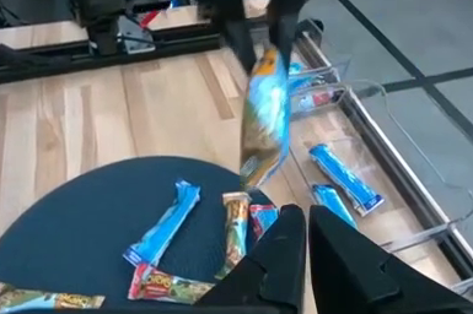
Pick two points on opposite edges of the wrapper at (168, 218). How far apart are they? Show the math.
Physical span: about 12.5 cm
Opposite edges: (135, 266), (193, 185)
Span in the image = sqrt((193 - 135)^2 + (266 - 185)^2) = 100 px
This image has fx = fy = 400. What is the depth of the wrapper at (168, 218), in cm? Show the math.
Depth = focal length * physical span / span in the image = 400 * 12.5 / 100 = 50.0 cm
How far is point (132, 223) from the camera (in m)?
0.52
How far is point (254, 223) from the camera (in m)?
0.51
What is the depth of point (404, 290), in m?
0.06
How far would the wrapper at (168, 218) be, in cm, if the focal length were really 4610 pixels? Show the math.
Depth = focal length * physical span / span in the image = 4610 * 12.5 / 100 = 576.2 cm
